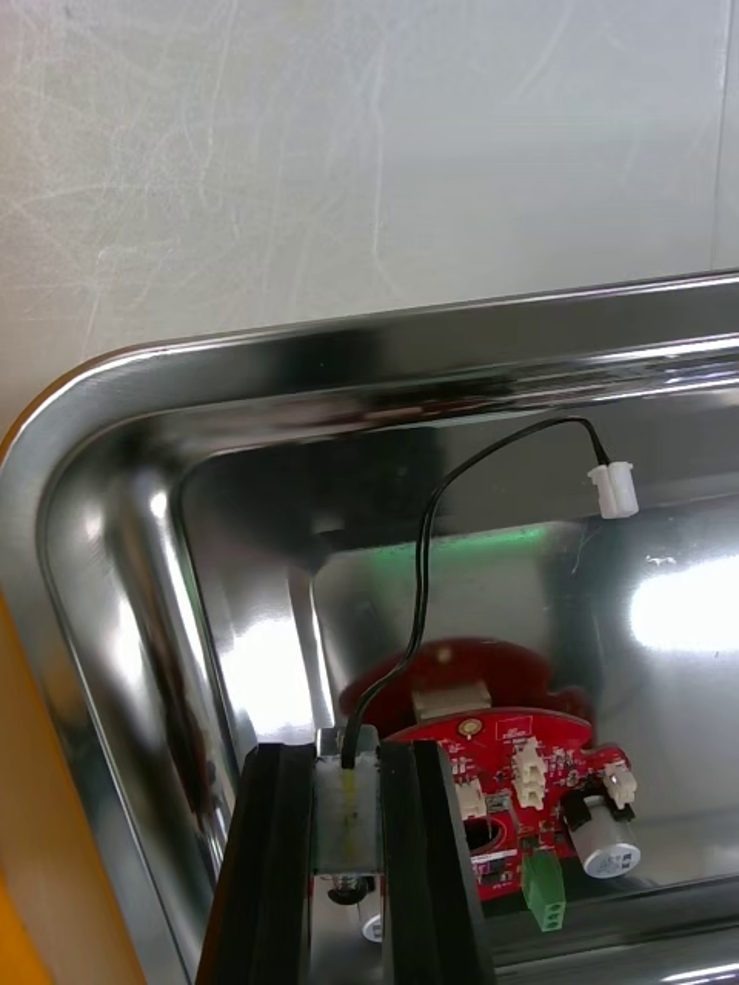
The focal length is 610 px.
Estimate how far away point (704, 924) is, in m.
0.213
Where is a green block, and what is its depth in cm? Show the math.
Position in the image: (542, 891)
Edges: (538, 848), (549, 932)
Apparent span = √((549 − 538)² + (932 − 848)²) = 85 px
Real span ≈ 2.4 cm
Depth = focal length × real span ÷ apparent span = 610 × 2.4 ÷ 85 = 17.2 cm
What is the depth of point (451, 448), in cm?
14.3
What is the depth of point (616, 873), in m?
0.162
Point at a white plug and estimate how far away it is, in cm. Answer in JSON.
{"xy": [613, 488], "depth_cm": 14.1}
